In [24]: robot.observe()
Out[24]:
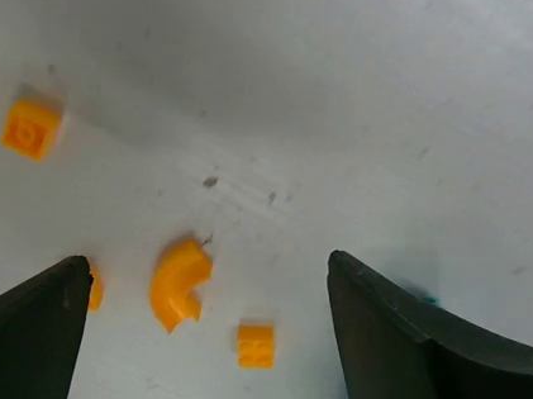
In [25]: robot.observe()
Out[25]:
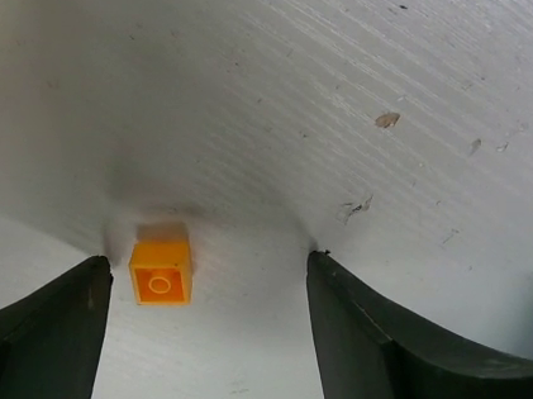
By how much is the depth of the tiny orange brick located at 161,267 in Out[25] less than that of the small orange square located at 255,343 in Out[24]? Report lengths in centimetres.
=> 7.6 centimetres
